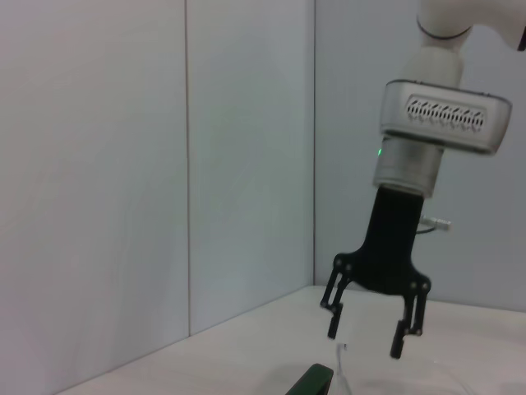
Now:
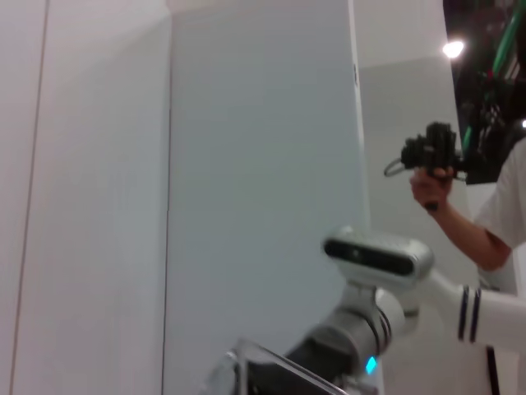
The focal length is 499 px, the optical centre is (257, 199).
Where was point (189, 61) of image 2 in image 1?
out of view
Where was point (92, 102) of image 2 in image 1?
out of view
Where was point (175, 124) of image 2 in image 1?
out of view
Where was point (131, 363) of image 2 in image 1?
[285, 151]
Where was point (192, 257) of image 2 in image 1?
[341, 54]
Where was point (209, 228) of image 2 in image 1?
[359, 22]
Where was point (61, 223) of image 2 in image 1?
[215, 11]
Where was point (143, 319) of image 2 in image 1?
[295, 114]
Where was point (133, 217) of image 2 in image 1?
[281, 12]
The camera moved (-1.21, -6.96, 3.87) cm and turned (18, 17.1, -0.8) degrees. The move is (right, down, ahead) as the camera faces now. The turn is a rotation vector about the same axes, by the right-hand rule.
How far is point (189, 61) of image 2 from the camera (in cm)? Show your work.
Match in image 1: out of view, so can't triangulate
Depth ≈ 102.3 cm
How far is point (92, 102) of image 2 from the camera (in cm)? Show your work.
Match in image 1: out of view, so can't triangulate
Depth ≈ 74.5 cm
